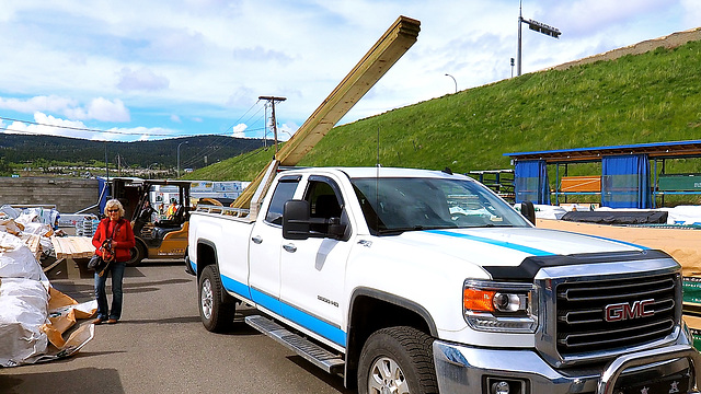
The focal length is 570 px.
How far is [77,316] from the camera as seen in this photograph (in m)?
7.66

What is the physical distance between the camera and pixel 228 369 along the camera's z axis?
5.80 meters

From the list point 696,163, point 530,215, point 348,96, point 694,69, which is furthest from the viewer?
point 694,69

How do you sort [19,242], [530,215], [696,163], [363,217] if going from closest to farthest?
[363,217]
[530,215]
[19,242]
[696,163]

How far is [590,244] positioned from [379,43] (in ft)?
29.0

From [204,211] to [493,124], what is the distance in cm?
4948

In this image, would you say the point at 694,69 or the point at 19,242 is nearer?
the point at 19,242

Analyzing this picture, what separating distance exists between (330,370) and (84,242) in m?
10.9

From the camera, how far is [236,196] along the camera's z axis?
1414 inches

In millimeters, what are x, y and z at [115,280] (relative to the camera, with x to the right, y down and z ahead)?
(-3388, 1208, 8180)

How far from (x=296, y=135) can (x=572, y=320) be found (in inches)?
513

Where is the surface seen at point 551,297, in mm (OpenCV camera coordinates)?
(1100, 548, 3104)

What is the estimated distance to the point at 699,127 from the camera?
117 feet

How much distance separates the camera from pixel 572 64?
61375 millimetres

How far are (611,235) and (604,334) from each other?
2.84 meters

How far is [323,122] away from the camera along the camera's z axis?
14.9m

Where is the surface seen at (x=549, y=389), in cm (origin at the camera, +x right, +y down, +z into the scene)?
(105, 101, 299)

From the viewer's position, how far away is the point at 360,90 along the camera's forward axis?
13.3m

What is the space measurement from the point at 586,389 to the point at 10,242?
28.8 feet

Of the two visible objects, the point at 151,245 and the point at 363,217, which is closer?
the point at 363,217

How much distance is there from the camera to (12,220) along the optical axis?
1326cm

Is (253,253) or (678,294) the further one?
(253,253)

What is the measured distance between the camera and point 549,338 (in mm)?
3098
